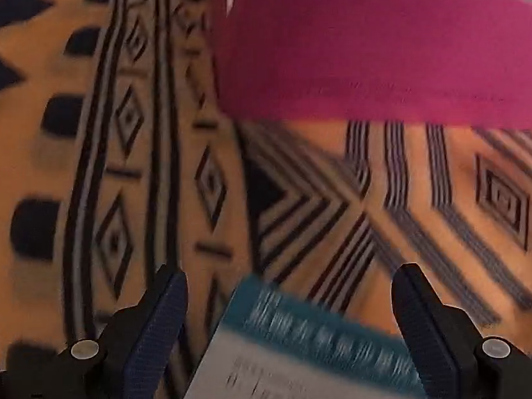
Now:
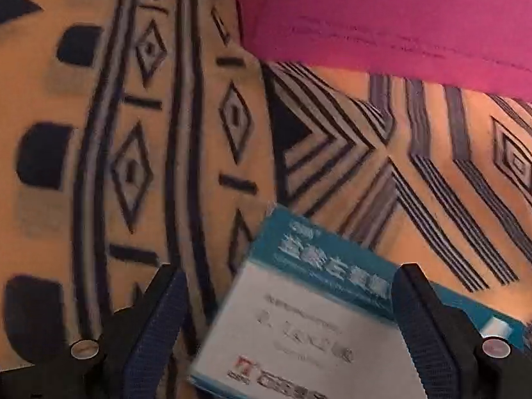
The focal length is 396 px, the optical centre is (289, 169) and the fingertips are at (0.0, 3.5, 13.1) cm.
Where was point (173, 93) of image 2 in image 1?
[151, 162]
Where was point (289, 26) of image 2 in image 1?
[261, 86]
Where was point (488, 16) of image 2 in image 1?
[465, 55]
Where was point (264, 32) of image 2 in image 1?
[236, 95]
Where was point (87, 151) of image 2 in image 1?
[74, 223]
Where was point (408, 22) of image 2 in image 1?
[381, 71]
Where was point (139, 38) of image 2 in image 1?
[119, 105]
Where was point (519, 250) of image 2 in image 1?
[503, 290]
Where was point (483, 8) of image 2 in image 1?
[459, 48]
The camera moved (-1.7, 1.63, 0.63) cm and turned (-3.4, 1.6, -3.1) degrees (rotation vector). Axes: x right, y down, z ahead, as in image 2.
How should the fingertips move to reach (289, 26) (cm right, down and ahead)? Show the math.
Same point in image 1: (261, 86)
Lens distortion: small
Corrected for the turn = (261, 86) rotated by (3.4, -1.6, 3.1) degrees = (255, 59)
Parallax in x = 255 - 289 = -34 px
Pixels from centre = 255 - 289 = -34 px
Depth = (focal length * move right - pixels from centre * move ahead) / parallax = (396 * (-1.7) - (-34) * 0.63) / (-34) = (-673.2 - (-21.42)) / (-34) = -651.78 / (-34) = 19.2 cm
Right of the camera ≈ 0.0 cm
Down from the camera ≈ -7.3 cm
From the fingertips = (right, down, depth) - fingertips = (0.0, -7.3, 19.2) - (0.0, 3.5, 13.1) = (0.0, -10.8, 6.1) cm
Would the fingertips close on that exact spot? no
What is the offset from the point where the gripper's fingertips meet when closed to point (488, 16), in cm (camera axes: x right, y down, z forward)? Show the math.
Same point in image 1: (465, 55)
Lens distortion: too large to triangulate
Depth ≈ 18.7 cm
Right of the camera ≈ 11.0 cm
Down from the camera ≈ -8.5 cm
From the fingertips = (right, down, depth) - fingertips = (11.0, -8.5, 18.7) - (0.0, 3.5, 13.1) = (11.0, -12.0, 5.6) cm
Would the fingertips close on that exact spot? no
